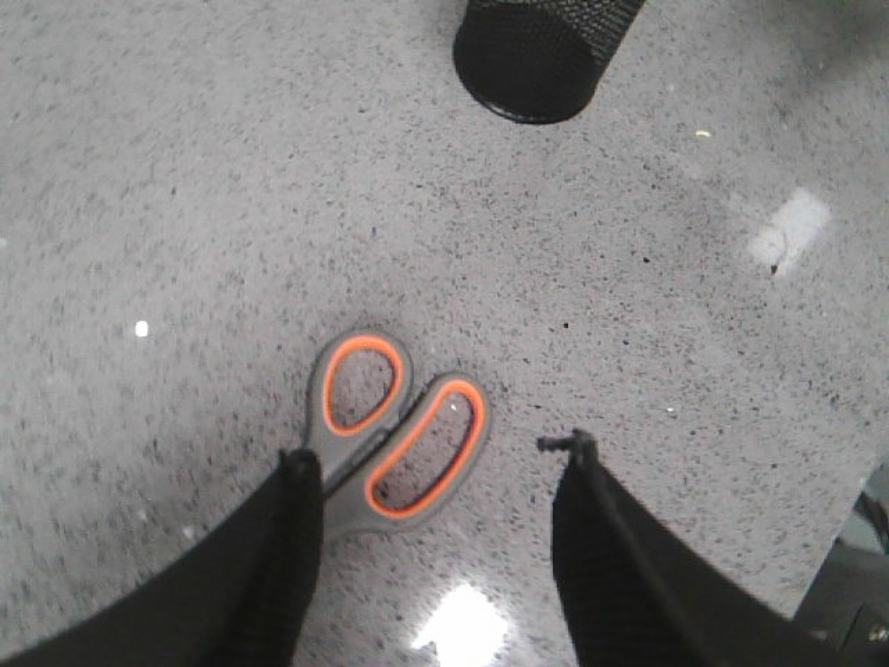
Input: Is the scissors located at (356, 452) less than 70 mm from the gripper's fingertips?
Output: No.
